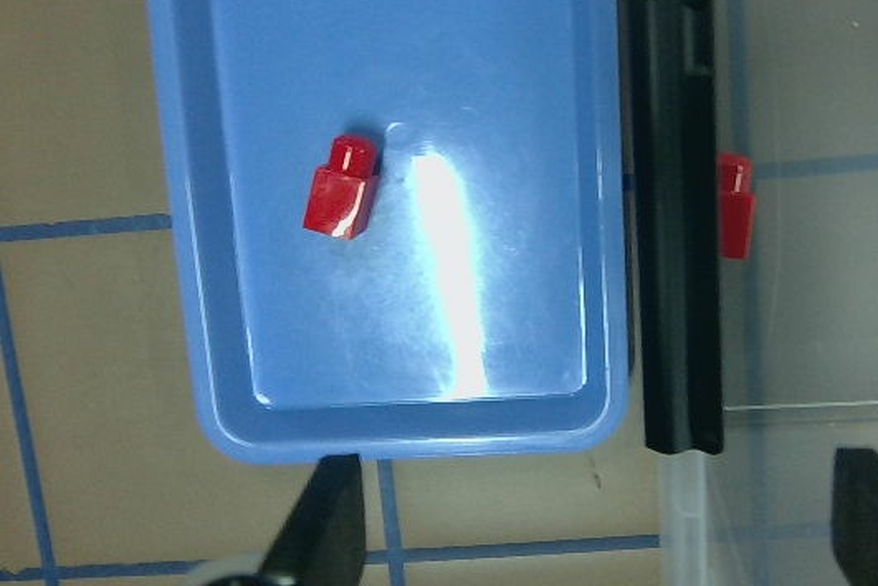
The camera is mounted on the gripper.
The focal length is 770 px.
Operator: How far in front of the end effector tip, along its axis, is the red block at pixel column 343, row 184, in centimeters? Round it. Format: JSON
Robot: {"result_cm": 28}
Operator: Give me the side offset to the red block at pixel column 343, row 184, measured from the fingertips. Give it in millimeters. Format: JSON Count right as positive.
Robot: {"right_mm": -123}
